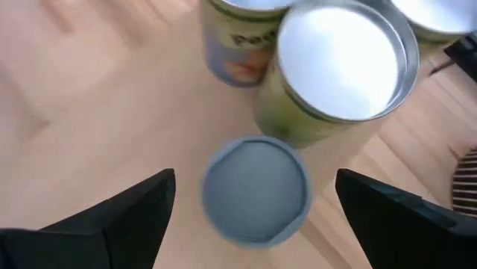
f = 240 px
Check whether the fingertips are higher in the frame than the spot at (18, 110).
no
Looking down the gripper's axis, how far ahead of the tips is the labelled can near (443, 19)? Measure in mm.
41
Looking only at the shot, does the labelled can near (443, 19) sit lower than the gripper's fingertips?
no
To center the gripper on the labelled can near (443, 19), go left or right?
right
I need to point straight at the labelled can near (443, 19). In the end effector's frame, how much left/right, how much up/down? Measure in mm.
96 right / 69 up
